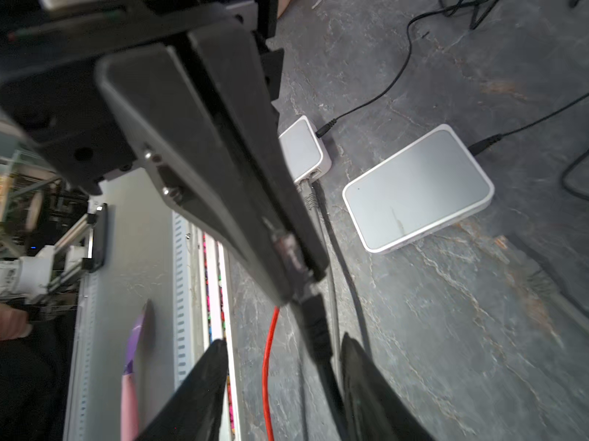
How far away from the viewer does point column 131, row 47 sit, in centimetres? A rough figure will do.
7 centimetres
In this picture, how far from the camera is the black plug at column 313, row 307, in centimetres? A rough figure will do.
8 centimetres
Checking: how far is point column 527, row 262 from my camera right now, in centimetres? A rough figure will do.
18 centimetres
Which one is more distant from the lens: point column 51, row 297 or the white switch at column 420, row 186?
Point column 51, row 297
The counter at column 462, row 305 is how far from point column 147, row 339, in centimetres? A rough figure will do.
48 centimetres
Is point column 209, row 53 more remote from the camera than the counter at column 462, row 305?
No
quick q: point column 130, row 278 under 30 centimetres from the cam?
No
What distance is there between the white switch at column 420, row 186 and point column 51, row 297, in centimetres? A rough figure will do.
110 centimetres
